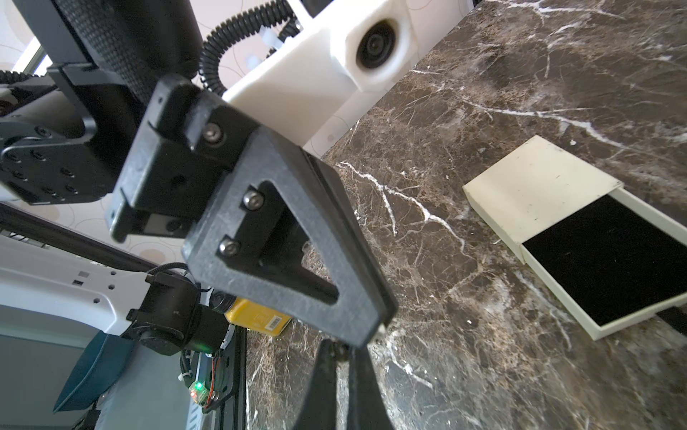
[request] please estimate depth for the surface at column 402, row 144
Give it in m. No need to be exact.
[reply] 0.40 m
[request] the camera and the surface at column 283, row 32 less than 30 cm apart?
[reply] yep
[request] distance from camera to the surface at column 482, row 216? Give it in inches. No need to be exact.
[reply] 10 in
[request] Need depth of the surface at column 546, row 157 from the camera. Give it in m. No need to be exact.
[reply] 0.21 m
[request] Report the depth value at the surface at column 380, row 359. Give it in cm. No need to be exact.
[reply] 25 cm
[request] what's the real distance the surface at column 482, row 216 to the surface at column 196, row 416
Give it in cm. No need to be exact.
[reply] 47 cm
